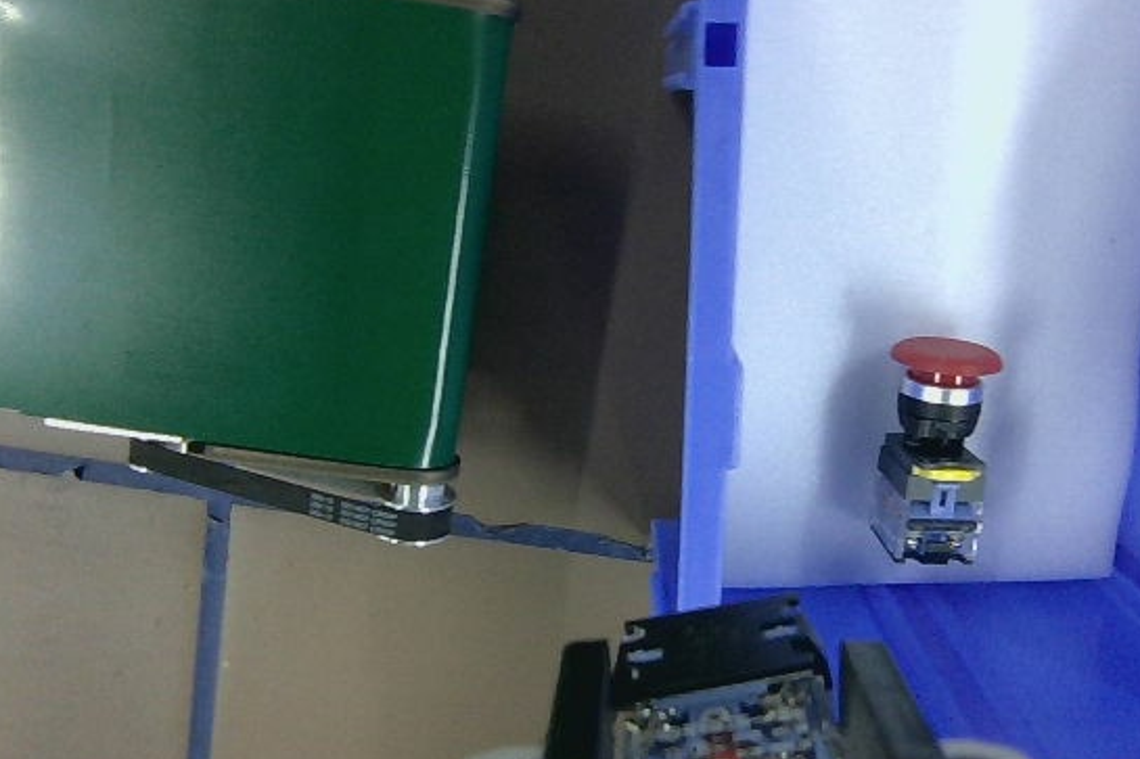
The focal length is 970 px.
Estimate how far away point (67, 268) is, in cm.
30.7
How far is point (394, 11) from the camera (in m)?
0.293
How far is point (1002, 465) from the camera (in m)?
0.382
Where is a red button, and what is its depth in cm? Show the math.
Pixel: (938, 360)
Opposite edges: (900, 361), (1002, 361)
Apparent size = 1002 - 900 = 102 px
Real size ≈ 3.6 cm
Depth = focal length × real size / apparent size = 970 × 3.6 / 102 = 34.2 cm
